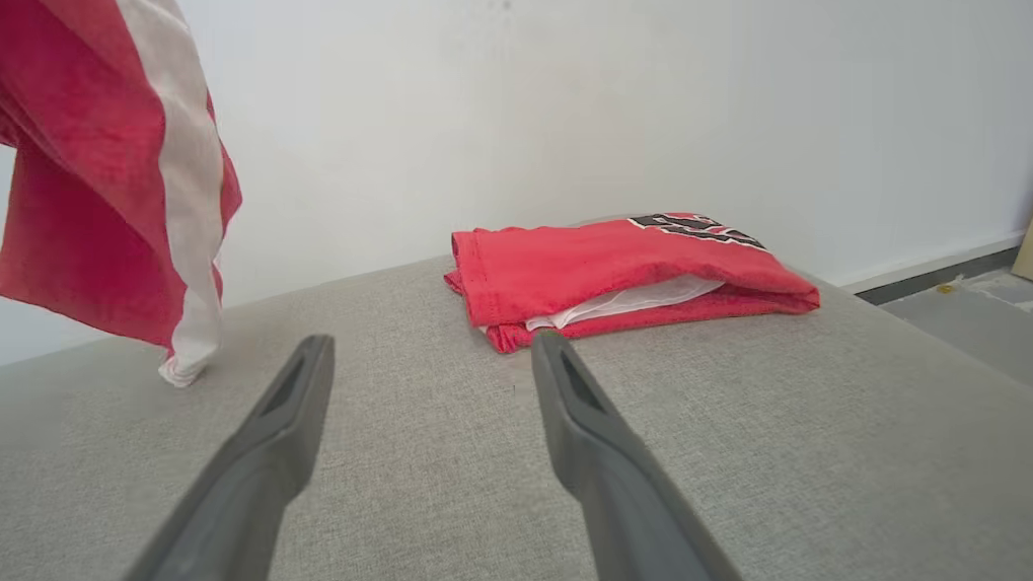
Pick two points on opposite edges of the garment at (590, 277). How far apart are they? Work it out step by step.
Actual span ~ 20.3 cm
Edges: (462, 295), (769, 254)
Span in pixels = sqrt((769 - 462)**2 + (295 - 254)**2) = 310 px
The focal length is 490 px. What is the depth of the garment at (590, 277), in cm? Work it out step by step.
Depth = focal length * actual span / span in pixels = 490 * 20.3 / 310 = 32.1 cm
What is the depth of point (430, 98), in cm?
54.7
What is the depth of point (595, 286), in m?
0.294
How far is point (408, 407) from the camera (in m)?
0.267
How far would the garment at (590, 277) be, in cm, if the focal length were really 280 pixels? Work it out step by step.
Depth = focal length * actual span / span in pixels = 280 * 20.3 / 310 = 18.3 cm
